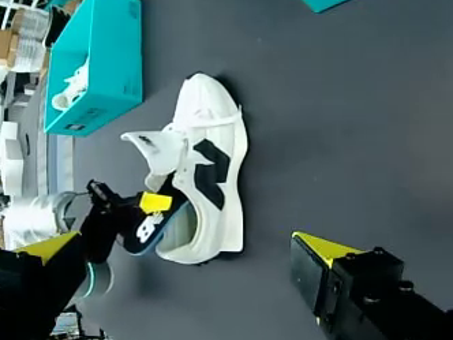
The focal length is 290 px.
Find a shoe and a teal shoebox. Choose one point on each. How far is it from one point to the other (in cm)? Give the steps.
Shoe: at (198, 152), depth: about 39.5 cm
Teal shoebox: at (101, 36), depth: about 60.4 cm
Offset in the image plane: about 32.3 cm
Depth offset = 60.4 - 39.5 = 20.9 cm
Total distance = sqrt(offset in the image plane^2 + depth offset^2) = sqrt(32.3^2 + 20.9^2) = 38.5 cm
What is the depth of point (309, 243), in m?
0.094
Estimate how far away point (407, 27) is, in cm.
24.9
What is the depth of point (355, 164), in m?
0.296
